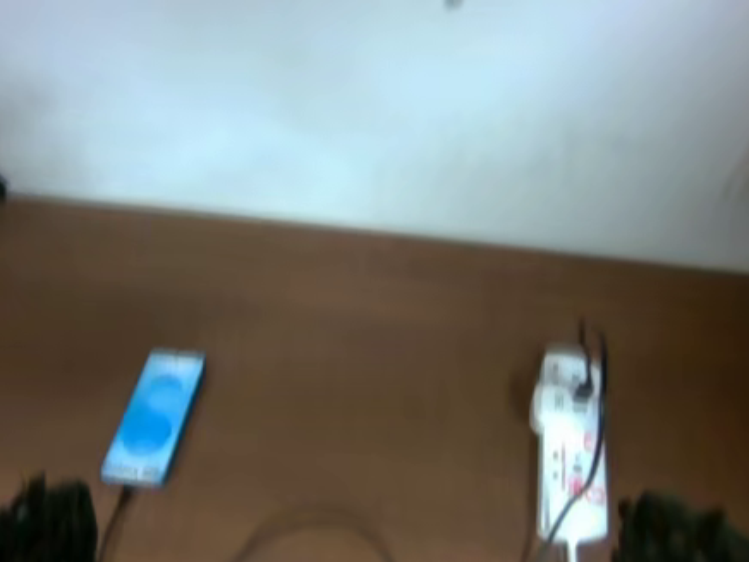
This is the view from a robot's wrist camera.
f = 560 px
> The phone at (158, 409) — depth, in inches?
That's 25.1 inches.
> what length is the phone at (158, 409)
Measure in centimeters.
It measures roughly 16.1 centimeters.
